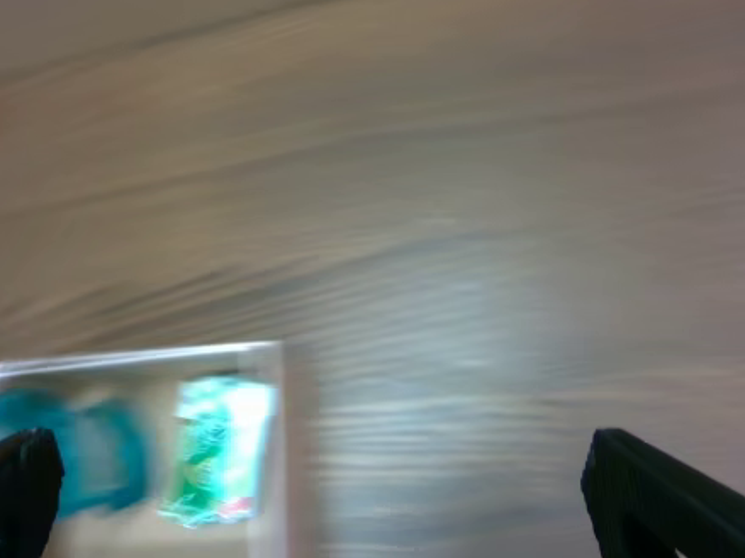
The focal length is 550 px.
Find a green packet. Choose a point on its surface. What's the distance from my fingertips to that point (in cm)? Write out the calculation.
Where the fingertips would meet: at (313, 459), depth ≈ 9.5 cm
Green packet: at (226, 402), depth ≈ 38.6 cm
Ahead = object depth - fingertip depth = 38.6 - 9.5 = 29.1 cm
Right of the fingertips ≈ -6.1 cm
Down from the fingertips ≈ 6.7 cm
Straight-line distance = sqrt(ahead^2 + right^2 + down^2) = sqrt(29.1^2 + (-6.1)^2 + 6.7^2) = 30.5 cm
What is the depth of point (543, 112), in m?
0.438
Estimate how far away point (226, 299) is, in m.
0.443
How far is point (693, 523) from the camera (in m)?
0.067
